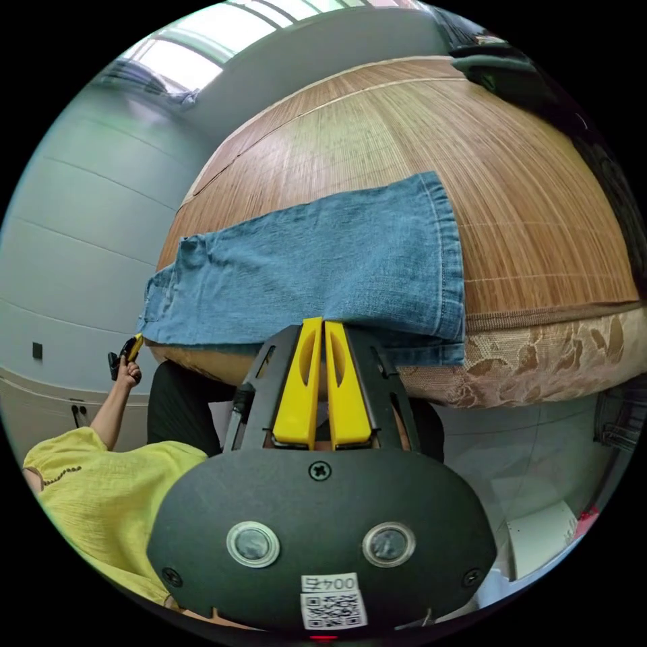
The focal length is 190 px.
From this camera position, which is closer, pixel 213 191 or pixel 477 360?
pixel 477 360

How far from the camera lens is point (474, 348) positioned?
14.1cm

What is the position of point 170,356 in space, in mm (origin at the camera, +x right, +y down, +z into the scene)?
(-473, 94, 482)

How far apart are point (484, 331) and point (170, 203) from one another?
1.87 metres

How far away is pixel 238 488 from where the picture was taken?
0.129ft

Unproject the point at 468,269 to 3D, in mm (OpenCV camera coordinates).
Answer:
(147, -57, 151)

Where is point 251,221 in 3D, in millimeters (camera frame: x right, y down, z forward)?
(-137, -207, 324)

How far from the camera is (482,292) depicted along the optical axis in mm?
142

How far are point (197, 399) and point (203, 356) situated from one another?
0.25 metres

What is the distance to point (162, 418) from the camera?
1.310 feet

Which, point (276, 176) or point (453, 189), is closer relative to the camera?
point (453, 189)

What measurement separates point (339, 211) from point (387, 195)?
2.70 inches

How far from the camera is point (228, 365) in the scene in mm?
309

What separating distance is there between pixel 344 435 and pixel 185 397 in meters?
0.60

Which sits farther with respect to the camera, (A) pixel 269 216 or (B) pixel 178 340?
(B) pixel 178 340

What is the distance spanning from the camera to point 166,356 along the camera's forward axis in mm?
517

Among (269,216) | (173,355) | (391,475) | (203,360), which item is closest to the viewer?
(391,475)

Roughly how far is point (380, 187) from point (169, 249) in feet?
3.09

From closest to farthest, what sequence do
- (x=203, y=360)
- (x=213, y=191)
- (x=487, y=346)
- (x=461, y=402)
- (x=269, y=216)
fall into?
1. (x=487, y=346)
2. (x=461, y=402)
3. (x=269, y=216)
4. (x=203, y=360)
5. (x=213, y=191)

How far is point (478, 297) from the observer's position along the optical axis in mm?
143

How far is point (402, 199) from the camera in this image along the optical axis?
0.19 metres

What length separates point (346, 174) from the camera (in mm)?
250

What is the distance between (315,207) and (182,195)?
1662mm
